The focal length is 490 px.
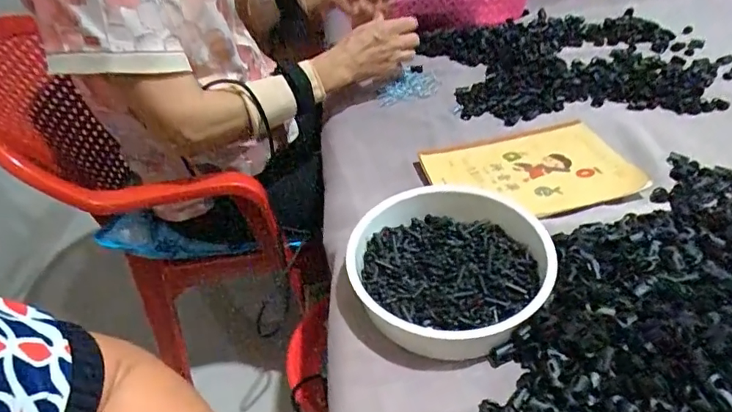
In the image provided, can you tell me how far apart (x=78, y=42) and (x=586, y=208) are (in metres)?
0.547

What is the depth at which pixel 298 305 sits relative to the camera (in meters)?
0.778

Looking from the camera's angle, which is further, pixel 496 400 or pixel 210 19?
pixel 210 19

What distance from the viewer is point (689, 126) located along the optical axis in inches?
23.97

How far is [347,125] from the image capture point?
0.666 m

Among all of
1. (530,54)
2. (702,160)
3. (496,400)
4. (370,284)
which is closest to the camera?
(496,400)

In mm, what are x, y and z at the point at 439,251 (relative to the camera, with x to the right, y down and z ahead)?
(65, 39, 429)

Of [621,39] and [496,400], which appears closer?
[496,400]

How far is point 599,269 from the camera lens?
0.389m

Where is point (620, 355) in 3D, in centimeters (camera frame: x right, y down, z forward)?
(16.9, 10.0, 32.6)

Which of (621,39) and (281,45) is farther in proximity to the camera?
(281,45)

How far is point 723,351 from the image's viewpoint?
0.982 feet

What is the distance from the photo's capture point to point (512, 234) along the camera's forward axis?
440 millimetres

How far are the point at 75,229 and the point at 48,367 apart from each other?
1.143 m

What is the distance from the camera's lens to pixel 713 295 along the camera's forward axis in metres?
0.341

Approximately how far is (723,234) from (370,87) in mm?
462

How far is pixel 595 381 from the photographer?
325 millimetres

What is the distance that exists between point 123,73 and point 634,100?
618mm

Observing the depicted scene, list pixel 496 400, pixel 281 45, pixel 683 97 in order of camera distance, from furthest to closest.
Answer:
pixel 281 45 > pixel 683 97 > pixel 496 400

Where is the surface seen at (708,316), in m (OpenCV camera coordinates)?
(0.225, 0.072, 0.322)

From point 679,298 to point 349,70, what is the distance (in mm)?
475

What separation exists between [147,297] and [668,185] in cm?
86.2

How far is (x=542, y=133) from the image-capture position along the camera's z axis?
591 mm
